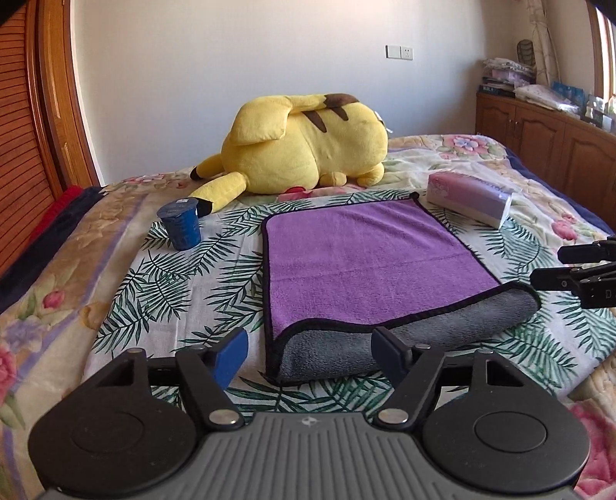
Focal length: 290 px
Question: By what amount is the big yellow plush toy located at 304,146 deeper than the purple tissue pack located at 470,198? Answer in a sentence.
Answer: The big yellow plush toy located at 304,146 is 139 millimeters farther back.

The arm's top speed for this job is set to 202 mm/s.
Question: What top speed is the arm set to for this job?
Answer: The arm's top speed is set to 202 mm/s.

Question: is the blue cup located at 181,223 closer than 500 millimeters to the camera
Write 1 for yes and 0 for no.
Answer: 1

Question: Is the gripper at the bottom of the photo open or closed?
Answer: The gripper is open.

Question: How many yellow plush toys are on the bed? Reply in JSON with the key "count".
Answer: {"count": 1}

Question: Find the distance between the purple towel located at 366,262 and the camera. Tell me briefly.
Answer: Around 348 millimeters.

Question: What's the camera's distance to the spot at pixel 358,160? Answer in a sentence.
Answer: It's roughly 593 millimeters from the lens.

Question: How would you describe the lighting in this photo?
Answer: Bright and fairly even

